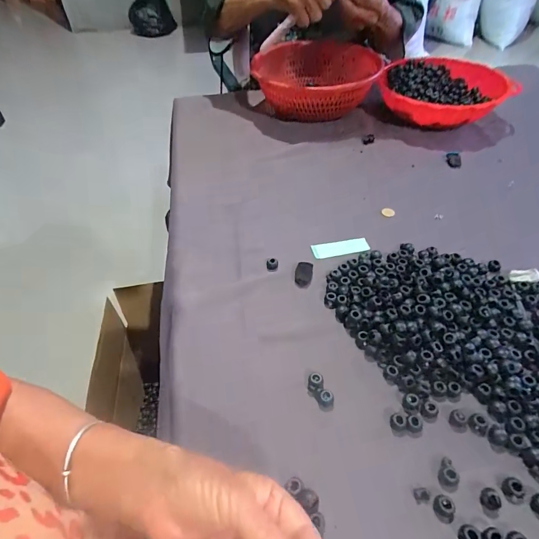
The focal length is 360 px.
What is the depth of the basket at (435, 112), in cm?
74.4
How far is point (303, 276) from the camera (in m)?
0.469
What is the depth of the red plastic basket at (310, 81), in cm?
77.3
